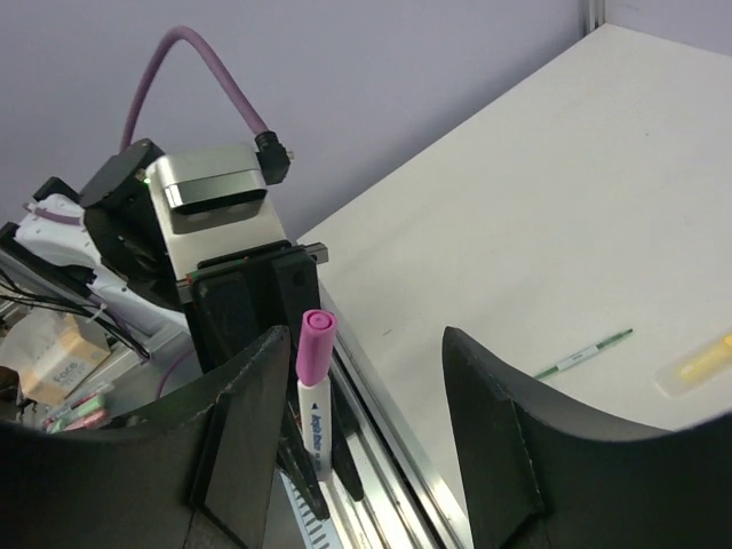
Knock the pink pen cap at (318, 323) into the thin green-and-white pen at (593, 349): which way does the thin green-and-white pen at (593, 349) go on camera, right or left? Answer: right
If depth is the z coordinate along the optical axis, pointing away from the lens, is the depth of the thin green-and-white pen at (593, 349) higher than that of the pink pen cap at (318, 323)? Answer: yes
If you cropped inward from the right edge of this photo, which would be cut off first, the pink pen cap at (318, 323) or the thin green-and-white pen at (593, 349)? Answer: the thin green-and-white pen
